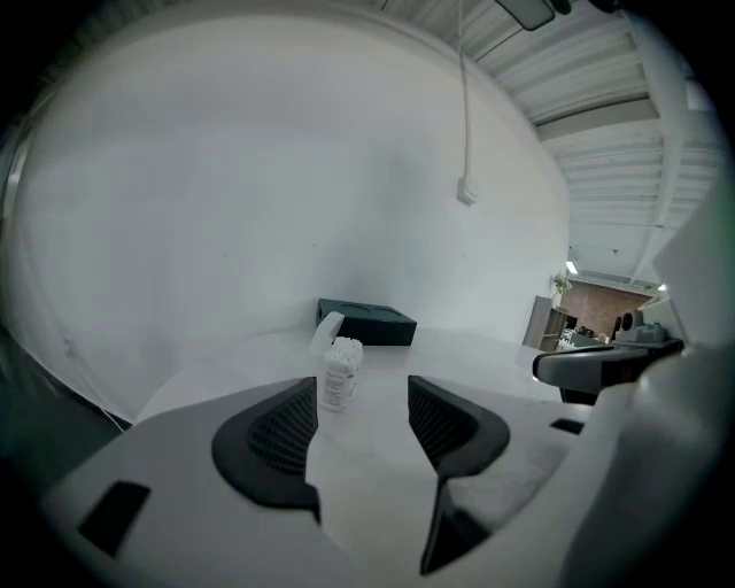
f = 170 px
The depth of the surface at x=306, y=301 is 47.8 centimeters.
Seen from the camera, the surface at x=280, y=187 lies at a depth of 39.3 centimeters.
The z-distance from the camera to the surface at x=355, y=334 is 38.4 centimeters.
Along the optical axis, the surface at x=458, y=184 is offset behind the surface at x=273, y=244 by 15.1 centimeters.
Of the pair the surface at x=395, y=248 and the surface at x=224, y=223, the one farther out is the surface at x=395, y=248.
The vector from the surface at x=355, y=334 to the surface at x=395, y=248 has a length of 30.9 centimeters.
